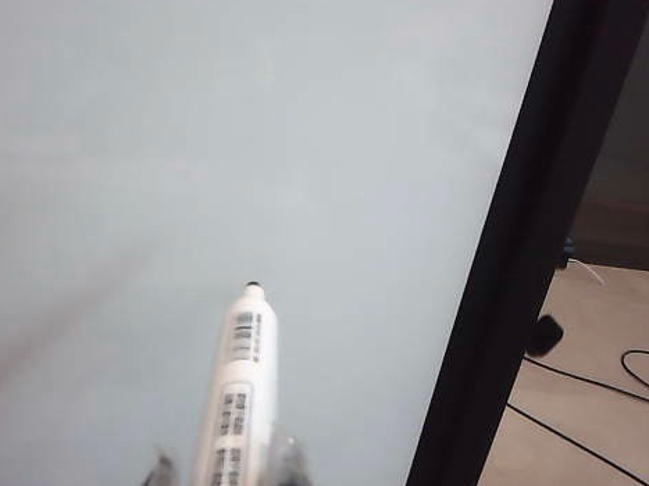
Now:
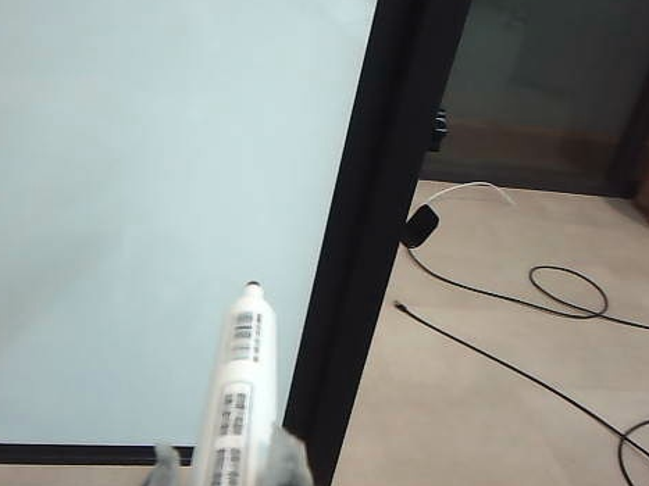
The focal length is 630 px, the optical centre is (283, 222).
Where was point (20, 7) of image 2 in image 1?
[202, 138]
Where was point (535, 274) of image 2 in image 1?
[628, 359]
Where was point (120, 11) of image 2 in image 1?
[285, 141]
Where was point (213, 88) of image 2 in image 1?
[358, 205]
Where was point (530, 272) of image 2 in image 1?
[622, 357]
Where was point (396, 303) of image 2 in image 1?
hidden
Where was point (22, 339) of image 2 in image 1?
[166, 419]
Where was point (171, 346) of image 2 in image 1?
[298, 434]
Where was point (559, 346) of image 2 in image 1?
out of view
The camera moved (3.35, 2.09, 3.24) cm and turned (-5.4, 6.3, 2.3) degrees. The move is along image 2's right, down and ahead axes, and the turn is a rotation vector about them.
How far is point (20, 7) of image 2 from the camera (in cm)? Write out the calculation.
Match in image 1: (202, 138)
Lens distortion: small
With the camera's turn undone = (202, 138) rotated by (5.4, -6.3, -2.3) degrees = (124, 79)
Shift in x = 124 - 20 = 104 px
Pixels from centre = 124 - 283 = -159 px
Depth = (focal length * move right - pixels from centre * move ahead) / shift = (630 * 3.35 - (-159) * 3.24) / 104 = (2110.5 - (-515.16)) / 104 = 2625.66 / 104 = 25.2 cm
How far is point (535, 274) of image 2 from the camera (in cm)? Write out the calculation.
Match in image 1: (628, 359)
Lens distortion: small
With the camera's turn undone = (628, 359) rotated by (5.4, -6.3, -2.3) degrees = (542, 281)
Shift in x = 542 - 535 = 7 px, too small to triangulate
Depth ~ 215.4 cm
